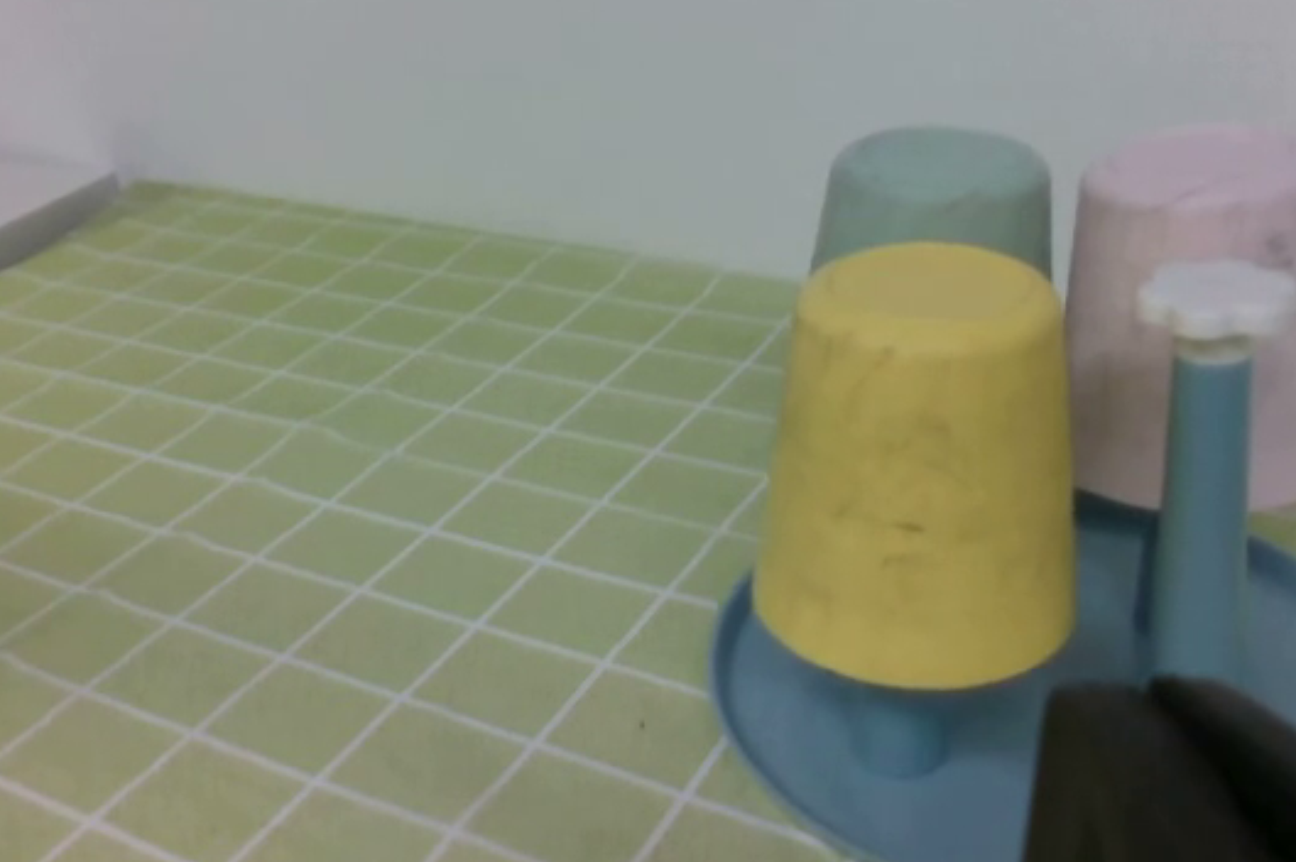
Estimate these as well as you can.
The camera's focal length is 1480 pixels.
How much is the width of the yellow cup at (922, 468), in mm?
66 mm.

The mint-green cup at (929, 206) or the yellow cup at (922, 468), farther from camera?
The mint-green cup.

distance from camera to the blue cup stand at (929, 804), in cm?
38.3 cm.

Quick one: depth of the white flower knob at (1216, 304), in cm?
31.0 cm.

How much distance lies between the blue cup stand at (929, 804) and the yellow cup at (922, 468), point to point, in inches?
4.2 in.

